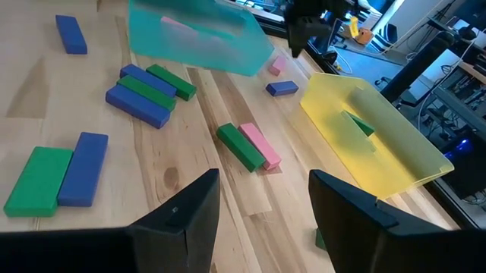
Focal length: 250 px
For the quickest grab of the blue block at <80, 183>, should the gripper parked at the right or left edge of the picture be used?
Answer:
left
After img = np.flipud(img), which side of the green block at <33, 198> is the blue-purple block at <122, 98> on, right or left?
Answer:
right
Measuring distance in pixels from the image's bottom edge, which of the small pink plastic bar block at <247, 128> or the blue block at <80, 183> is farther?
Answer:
the small pink plastic bar block
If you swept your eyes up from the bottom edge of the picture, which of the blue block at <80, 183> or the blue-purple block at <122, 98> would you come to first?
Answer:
the blue block
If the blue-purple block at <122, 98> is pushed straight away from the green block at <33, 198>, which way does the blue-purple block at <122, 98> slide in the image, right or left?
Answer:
right
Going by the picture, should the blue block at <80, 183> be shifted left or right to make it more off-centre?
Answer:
left
